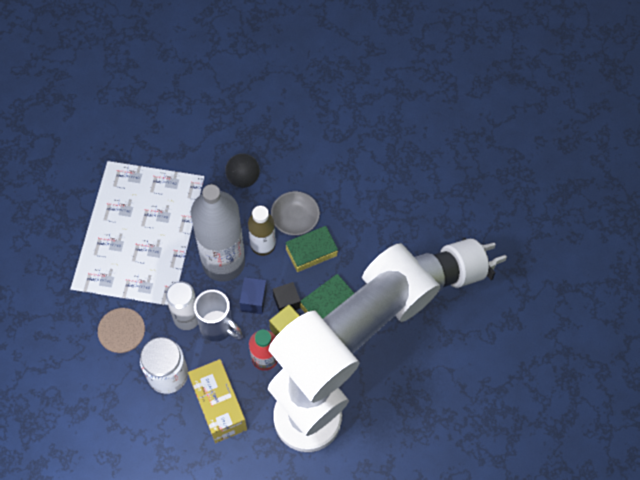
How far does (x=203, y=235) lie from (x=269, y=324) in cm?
26.1

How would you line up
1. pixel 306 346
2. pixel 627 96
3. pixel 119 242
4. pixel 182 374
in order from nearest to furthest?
1. pixel 306 346
2. pixel 182 374
3. pixel 119 242
4. pixel 627 96

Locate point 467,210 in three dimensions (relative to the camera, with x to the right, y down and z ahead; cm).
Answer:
(31.0, -6.2, 206.9)

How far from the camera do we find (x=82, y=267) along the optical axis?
2000mm

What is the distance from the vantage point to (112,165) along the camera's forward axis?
209.8 centimetres

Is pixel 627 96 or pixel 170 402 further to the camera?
pixel 627 96

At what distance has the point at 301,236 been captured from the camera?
2001mm

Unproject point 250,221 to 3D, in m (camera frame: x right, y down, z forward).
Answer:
(-0.136, -0.036, 1.923)

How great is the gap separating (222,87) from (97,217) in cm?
40.5

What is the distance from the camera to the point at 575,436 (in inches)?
73.88

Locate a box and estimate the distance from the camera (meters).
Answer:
[218,401], 1.806 meters

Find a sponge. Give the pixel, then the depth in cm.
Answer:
(327,297), 194.5 cm

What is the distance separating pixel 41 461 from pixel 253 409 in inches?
15.94

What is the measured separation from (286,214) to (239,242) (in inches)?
7.86

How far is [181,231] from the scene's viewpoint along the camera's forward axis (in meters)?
2.037

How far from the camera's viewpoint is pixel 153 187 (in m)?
2.078

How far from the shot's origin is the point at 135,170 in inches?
82.43

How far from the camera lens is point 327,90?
2.185 metres
